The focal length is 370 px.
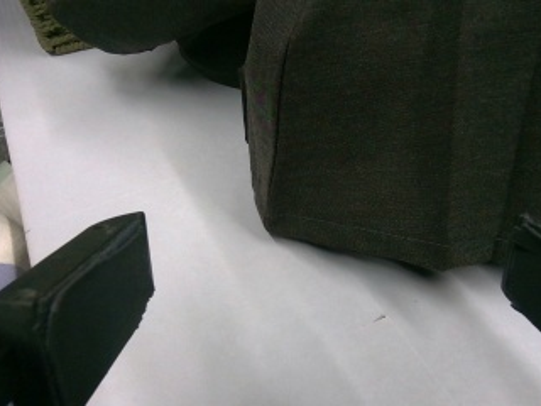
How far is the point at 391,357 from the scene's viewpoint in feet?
0.46

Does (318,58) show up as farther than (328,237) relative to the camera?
No

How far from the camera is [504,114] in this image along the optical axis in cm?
12.1

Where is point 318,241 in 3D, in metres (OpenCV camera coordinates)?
(0.022, 0.017, 0.167)

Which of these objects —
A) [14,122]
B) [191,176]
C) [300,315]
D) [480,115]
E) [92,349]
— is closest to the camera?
[92,349]

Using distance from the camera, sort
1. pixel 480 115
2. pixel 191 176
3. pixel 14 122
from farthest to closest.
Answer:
pixel 14 122
pixel 191 176
pixel 480 115

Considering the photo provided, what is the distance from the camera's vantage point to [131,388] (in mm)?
135

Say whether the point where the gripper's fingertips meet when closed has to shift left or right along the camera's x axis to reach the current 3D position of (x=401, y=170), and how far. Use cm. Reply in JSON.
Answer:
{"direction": "right", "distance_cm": 3.5}

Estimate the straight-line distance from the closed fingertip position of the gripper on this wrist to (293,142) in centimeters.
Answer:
4.8

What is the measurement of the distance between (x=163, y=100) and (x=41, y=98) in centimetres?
8.3

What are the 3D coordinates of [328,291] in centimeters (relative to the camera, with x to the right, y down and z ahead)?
(2.6, 3.9, 15.8)

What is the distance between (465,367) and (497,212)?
61 mm

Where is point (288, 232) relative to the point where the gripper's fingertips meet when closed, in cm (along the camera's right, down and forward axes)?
(-0.8, 0.7, 6.0)

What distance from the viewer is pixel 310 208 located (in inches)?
6.38

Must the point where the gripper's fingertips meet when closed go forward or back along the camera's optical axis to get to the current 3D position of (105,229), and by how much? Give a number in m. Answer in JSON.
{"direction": "back", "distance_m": 0.032}

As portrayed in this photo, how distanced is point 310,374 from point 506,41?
0.13 m

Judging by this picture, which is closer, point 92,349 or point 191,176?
point 92,349

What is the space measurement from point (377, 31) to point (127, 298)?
0.367ft

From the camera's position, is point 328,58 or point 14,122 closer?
point 328,58

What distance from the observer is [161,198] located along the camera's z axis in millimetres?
196

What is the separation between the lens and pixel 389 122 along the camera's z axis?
0.446ft

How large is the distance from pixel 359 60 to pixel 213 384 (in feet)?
0.42

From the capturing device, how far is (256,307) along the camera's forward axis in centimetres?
15.5

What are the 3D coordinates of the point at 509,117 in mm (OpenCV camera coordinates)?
(83, -30, 122)

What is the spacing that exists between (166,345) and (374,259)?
0.10m

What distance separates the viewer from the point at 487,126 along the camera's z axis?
0.405 feet

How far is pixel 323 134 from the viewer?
14.4 cm
